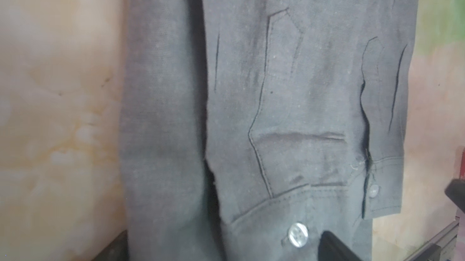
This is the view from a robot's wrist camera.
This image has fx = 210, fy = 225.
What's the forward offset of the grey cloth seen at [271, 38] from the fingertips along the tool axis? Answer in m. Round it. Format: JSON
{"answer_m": 0.05}
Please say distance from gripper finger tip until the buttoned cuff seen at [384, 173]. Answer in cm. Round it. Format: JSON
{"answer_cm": 19}
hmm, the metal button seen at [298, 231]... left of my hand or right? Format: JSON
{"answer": "right"}
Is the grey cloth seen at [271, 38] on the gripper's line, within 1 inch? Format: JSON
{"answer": false}
